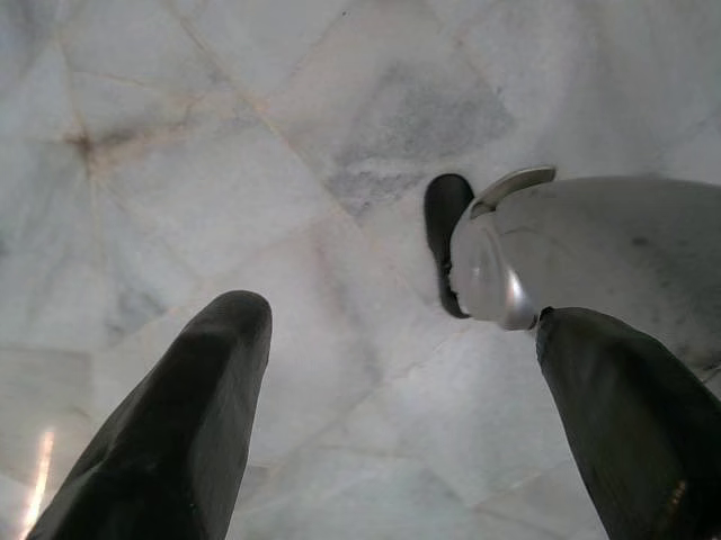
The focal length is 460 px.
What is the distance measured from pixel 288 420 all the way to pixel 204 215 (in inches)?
12.98

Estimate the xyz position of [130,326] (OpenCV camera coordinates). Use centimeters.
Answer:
(-36.0, 8.2, 68.5)

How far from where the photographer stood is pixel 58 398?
71.9cm

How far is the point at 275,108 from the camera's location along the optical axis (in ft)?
2.00

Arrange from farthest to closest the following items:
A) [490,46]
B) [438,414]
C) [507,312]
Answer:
[438,414] → [490,46] → [507,312]

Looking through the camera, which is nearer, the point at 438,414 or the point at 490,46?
the point at 490,46

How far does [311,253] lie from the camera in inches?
25.41

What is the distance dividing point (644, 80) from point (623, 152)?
92mm

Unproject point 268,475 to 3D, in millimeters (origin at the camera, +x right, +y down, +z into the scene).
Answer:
(-157, 319, 716)

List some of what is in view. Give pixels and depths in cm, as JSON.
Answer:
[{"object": "floor", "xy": [225, 168], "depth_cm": 62.9}]

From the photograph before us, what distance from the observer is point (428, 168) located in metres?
0.62

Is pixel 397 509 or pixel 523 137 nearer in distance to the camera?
pixel 523 137

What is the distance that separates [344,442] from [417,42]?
578 millimetres

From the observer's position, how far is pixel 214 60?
600 millimetres

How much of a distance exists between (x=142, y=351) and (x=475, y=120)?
59.0 centimetres

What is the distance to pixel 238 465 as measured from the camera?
0.252 feet

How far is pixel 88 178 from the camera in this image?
2.105 ft

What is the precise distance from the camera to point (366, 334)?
66.3 centimetres
